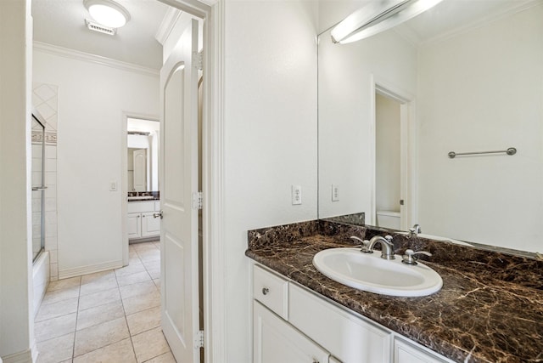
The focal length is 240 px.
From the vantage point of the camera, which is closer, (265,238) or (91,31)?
(265,238)

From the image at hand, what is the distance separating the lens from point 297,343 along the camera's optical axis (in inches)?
34.7

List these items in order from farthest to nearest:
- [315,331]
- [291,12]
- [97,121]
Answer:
[97,121], [291,12], [315,331]

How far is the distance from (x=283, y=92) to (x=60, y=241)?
3134 mm

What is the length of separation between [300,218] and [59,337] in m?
1.98

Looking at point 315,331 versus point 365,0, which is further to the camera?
point 365,0

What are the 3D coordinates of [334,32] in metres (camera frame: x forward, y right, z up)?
(1.41, 0.38, 0.89)

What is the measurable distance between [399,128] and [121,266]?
11.6 ft

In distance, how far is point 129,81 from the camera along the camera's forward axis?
124 inches

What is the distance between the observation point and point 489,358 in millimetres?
462

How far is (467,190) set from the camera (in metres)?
1.00

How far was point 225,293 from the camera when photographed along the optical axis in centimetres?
114

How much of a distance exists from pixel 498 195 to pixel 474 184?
0.28 ft

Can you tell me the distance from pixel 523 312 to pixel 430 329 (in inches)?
12.3

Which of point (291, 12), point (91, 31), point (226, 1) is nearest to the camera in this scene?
point (226, 1)

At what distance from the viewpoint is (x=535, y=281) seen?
0.78 metres

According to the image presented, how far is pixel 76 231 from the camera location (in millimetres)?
2846

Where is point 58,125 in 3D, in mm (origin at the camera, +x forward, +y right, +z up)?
(2701, -2431, 641)

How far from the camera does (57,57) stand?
2701 millimetres

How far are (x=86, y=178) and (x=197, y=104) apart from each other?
2.52 meters

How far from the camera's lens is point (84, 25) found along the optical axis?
2.32 m

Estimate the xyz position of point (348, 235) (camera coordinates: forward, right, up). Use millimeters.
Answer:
(1359, 442, -313)
